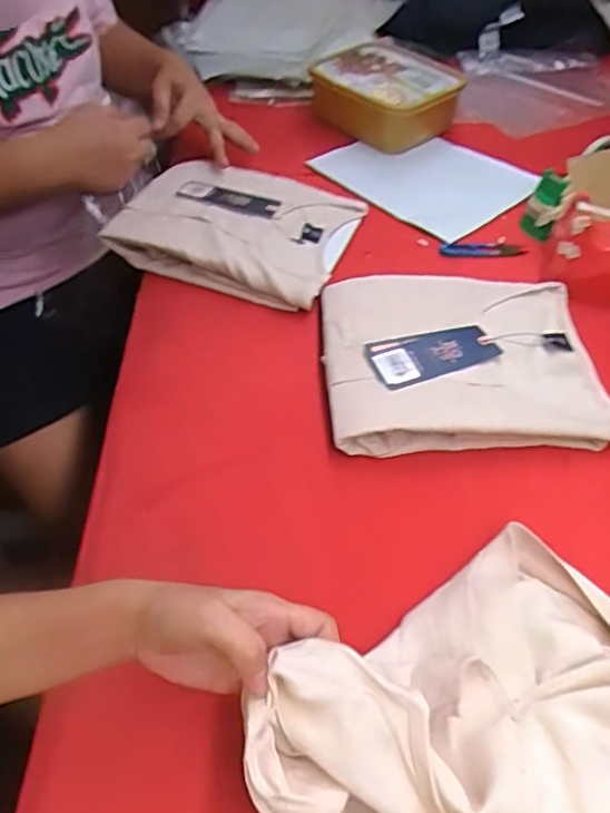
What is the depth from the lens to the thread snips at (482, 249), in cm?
74.4
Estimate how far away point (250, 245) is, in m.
0.716
